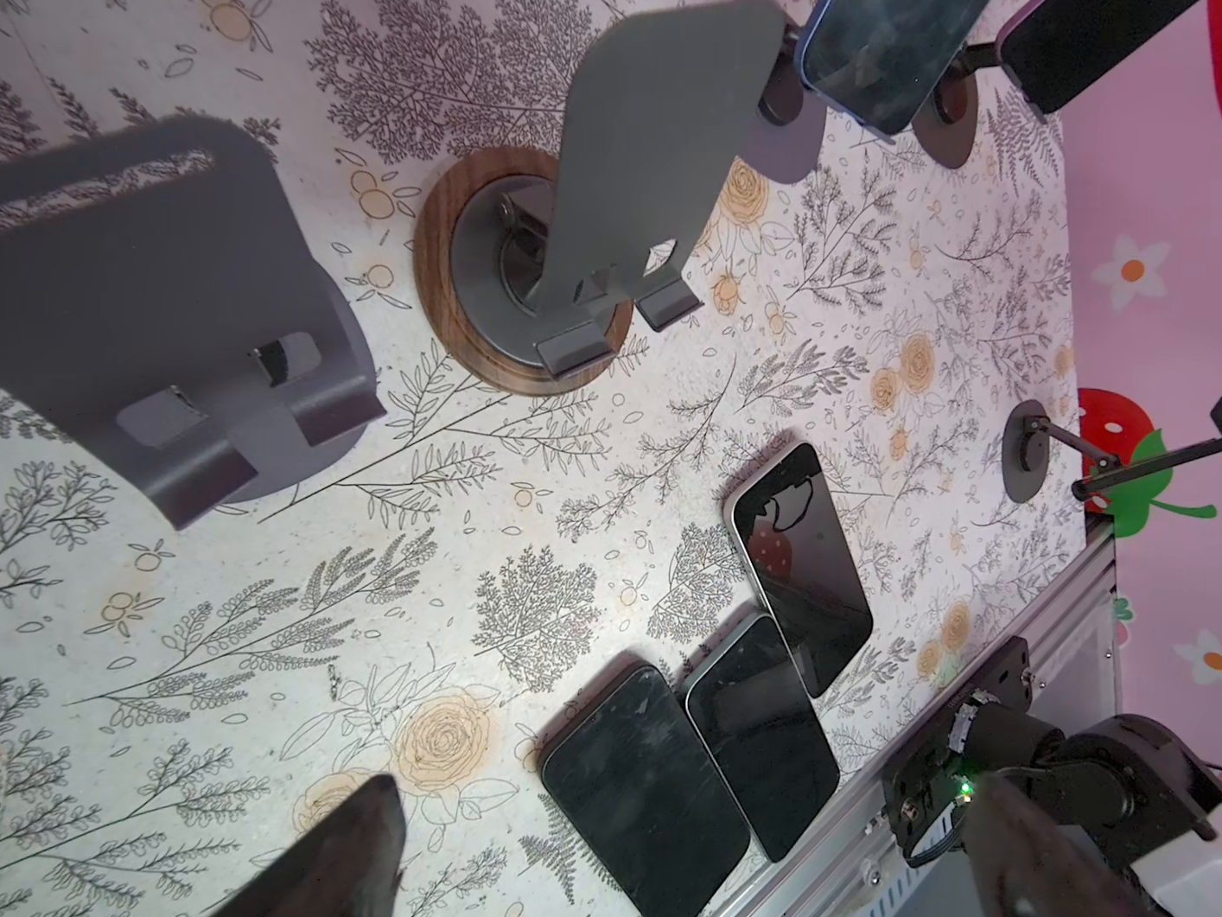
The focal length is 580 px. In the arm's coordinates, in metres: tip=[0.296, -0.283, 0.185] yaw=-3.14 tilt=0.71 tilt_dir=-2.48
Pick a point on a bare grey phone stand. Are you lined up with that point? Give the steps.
Bare grey phone stand: pixel (549, 274)
Where the gripper would land, going straight down: (439, 589)
Offset right in the image ≈ 0.012 m
Offset up in the image ≈ 0.101 m
Image right, in the arm's axes = (cos(yaw), sin(yaw)) = (cos(-3.14), sin(-3.14)) = (-1.000, -0.002)
Image up, in the arm's axes = (-sin(yaw), cos(yaw)) = (0.002, -1.000)
Move = offset right · image right + offset up · image up = 0.012 · (-1.000, -0.002) + 0.101 · (0.002, -1.000) = (-0.012, -0.101) m
Target = tip + move = (0.296, -0.283) + (-0.012, -0.101) = (0.284, -0.384) m
Length of the move = √((-0.012)² + (-0.101)²) = 0.102 m
Lined up (within 0.02 m)? 0.102 ≥ 0.02, so no
